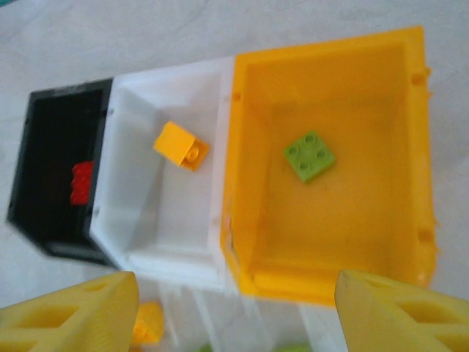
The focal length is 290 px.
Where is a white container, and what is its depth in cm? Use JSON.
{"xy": [155, 220], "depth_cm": 30.4}
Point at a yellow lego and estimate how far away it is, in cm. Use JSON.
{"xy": [176, 144], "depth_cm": 27.5}
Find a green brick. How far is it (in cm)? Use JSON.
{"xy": [308, 155], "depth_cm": 23.5}
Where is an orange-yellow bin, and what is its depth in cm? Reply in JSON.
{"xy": [362, 216], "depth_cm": 23.0}
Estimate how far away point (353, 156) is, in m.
0.24
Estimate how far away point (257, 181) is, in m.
0.23
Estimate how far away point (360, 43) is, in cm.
18.0
